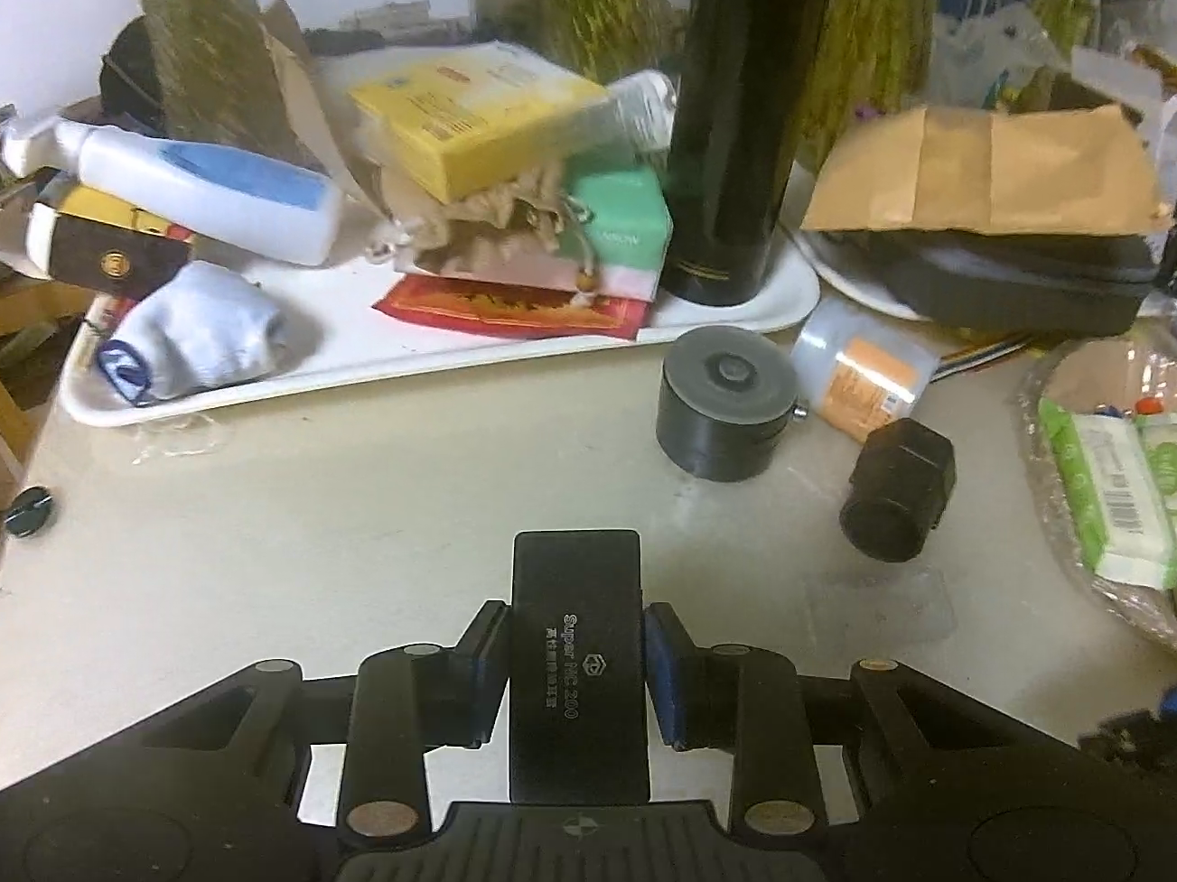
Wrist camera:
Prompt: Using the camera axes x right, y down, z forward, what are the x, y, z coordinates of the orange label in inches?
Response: (4.8, -1.5, 10.7)

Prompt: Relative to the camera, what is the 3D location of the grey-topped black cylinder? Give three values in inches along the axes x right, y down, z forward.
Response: (2.3, -1.0, 10.4)

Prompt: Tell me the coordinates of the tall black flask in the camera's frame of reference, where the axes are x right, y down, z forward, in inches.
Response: (3.0, -6.7, 10.7)

